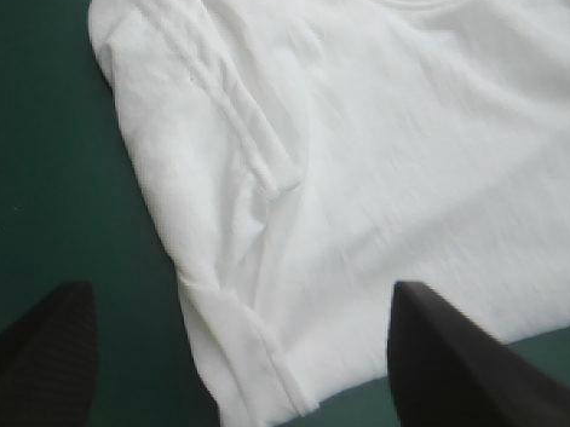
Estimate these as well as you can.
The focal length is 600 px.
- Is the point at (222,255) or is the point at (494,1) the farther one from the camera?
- Of the two, the point at (222,255) and the point at (494,1), the farther is the point at (494,1).
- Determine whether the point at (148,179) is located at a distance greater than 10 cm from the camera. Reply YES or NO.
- YES
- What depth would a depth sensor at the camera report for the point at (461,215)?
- Relative to the camera, the point at (461,215) sits at a depth of 34.9 cm.
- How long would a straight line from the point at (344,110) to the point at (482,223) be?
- The point at (482,223) lies at a distance from the point at (344,110) of about 10.0 cm.
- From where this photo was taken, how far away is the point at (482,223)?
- The point at (482,223) sits 35.0 cm from the camera.
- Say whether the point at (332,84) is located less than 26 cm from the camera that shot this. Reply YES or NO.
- NO
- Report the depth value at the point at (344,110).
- The range from the camera to the point at (344,110) is 35.0 cm.
